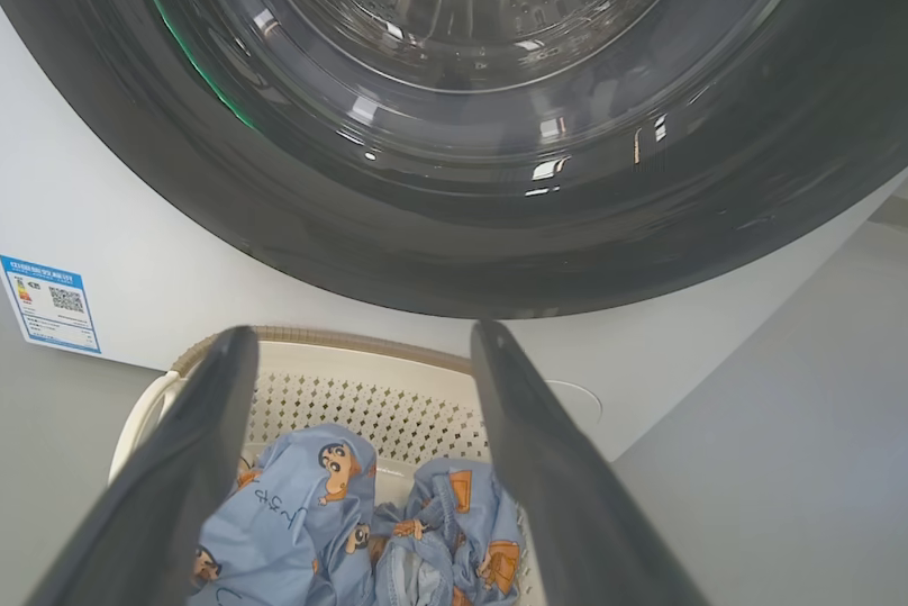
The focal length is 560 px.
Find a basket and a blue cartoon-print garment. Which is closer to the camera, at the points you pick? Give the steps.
Basket: pixel (377, 386), depth ≈ 47.0 cm
Blue cartoon-print garment: pixel (447, 591), depth ≈ 37.8 cm
Depths: 37.8 < 47.0
Closer: blue cartoon-print garment
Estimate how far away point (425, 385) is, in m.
0.47
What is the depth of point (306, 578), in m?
0.35
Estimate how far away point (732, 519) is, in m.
0.55
